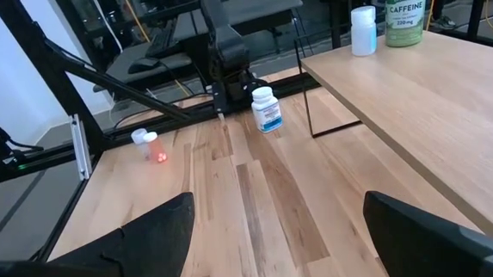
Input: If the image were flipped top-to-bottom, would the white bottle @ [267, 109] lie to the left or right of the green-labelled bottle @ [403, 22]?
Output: Left
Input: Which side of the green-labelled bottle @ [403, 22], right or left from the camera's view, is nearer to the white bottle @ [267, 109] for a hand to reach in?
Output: Left
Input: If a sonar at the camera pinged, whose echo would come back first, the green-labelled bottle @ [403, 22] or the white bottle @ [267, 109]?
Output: The green-labelled bottle
